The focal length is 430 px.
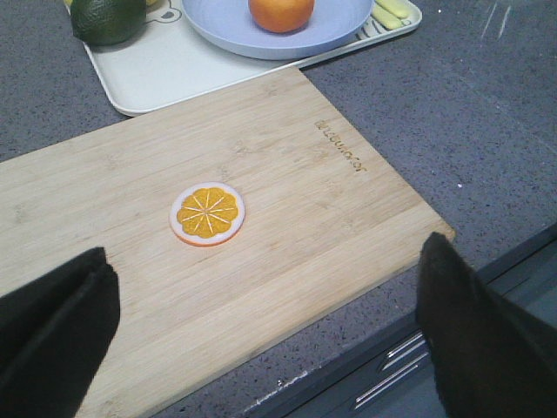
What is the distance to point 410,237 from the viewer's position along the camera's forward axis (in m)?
0.323

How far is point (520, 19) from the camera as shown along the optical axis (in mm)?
525

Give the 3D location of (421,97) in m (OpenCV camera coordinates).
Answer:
(0.144, -0.092, 0.432)

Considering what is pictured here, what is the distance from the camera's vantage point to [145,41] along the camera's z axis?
49.5 centimetres

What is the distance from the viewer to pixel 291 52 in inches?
17.62

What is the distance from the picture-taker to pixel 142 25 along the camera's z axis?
0.490 metres

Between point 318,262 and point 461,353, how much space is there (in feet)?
0.743

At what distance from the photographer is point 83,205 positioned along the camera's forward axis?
13.11 inches

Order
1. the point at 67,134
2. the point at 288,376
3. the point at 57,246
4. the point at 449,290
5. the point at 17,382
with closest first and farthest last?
the point at 17,382 < the point at 449,290 < the point at 288,376 < the point at 57,246 < the point at 67,134

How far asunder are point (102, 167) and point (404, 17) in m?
0.387

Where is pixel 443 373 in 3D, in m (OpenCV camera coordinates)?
(0.034, 0.038, 0.089)

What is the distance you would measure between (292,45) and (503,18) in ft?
0.869

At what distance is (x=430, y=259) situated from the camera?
0.320ft

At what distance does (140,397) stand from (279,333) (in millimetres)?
90

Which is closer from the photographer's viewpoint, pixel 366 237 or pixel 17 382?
pixel 17 382

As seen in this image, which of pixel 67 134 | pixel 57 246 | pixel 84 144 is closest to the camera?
pixel 57 246

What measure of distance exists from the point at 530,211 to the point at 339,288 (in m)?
0.173

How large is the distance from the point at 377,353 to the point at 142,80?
0.345m

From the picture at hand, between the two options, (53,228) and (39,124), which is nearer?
(53,228)

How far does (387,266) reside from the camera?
12.14 inches

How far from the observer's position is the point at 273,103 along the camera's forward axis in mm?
414

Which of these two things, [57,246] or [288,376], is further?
[57,246]

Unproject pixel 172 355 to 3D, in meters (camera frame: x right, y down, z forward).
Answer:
(-0.066, 0.103, 0.266)
